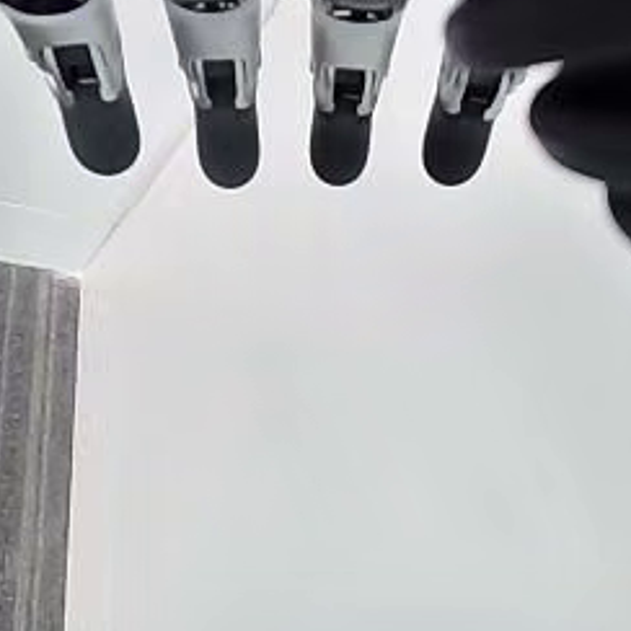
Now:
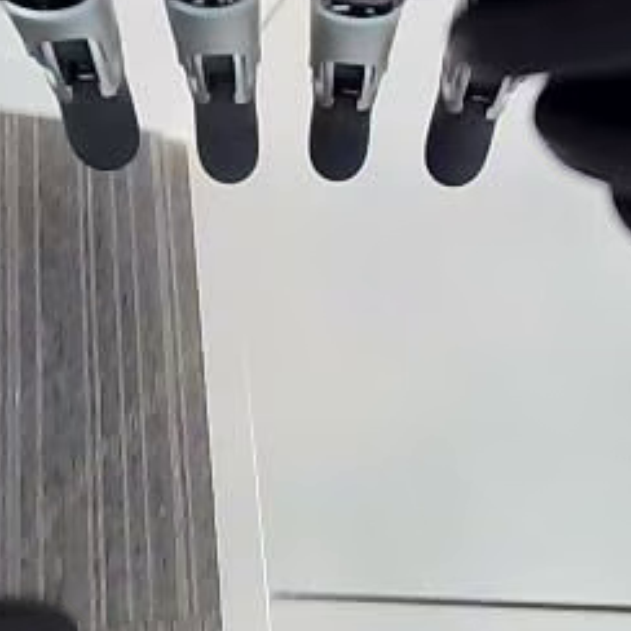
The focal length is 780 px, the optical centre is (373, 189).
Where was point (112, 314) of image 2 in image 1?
out of view
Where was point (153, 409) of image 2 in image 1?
out of view
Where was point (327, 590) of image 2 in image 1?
out of view
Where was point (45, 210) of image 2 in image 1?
out of view
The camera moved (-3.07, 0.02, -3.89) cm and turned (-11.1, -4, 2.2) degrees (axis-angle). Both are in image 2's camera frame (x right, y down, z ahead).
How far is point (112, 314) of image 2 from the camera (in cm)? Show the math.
Match in image 1: out of view, so can't triangulate
Depth by eye ≈ 66.3 cm
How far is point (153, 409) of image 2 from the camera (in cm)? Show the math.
Match in image 1: out of view, so can't triangulate
Depth by eye ≈ 65.1 cm
